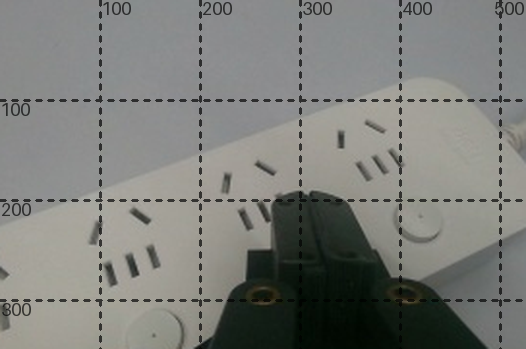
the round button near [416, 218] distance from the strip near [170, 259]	7.5 cm
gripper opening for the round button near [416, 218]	1.5 cm
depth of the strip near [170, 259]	12.2 cm
